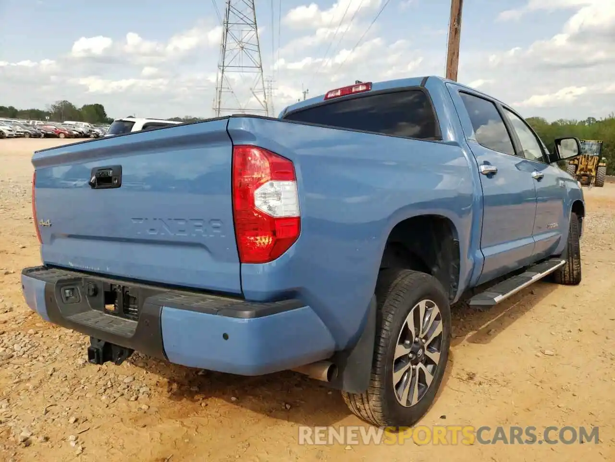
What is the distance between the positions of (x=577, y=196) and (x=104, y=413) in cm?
532

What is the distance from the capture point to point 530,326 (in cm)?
433

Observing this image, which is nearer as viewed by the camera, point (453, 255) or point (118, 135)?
point (118, 135)

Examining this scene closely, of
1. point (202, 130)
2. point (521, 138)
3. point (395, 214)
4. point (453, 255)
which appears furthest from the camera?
point (521, 138)

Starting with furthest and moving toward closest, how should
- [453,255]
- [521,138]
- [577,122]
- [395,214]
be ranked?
[577,122]
[521,138]
[453,255]
[395,214]

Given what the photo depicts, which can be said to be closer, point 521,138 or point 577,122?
point 521,138

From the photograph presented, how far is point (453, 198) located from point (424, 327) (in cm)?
80

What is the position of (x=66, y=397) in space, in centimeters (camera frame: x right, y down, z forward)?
(-148, 102, 296)

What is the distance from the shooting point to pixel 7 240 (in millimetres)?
6812

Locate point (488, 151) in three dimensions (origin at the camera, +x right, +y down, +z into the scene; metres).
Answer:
(1.34, -0.58, 3.56)

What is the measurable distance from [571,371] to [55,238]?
3.55m

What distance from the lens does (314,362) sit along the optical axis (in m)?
2.24

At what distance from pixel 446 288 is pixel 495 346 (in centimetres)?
107

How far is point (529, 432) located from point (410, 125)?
2070 millimetres

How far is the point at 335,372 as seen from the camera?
2312 millimetres

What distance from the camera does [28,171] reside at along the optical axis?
1784 cm

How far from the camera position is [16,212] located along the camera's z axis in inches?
356

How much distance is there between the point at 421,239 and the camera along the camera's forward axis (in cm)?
311

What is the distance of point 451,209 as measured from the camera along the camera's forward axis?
9.51 feet

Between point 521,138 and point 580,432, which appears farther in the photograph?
point 521,138

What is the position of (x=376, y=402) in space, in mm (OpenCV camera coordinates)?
(347, 855, 2404)

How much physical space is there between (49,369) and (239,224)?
88.8 inches

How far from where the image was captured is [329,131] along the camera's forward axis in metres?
2.18
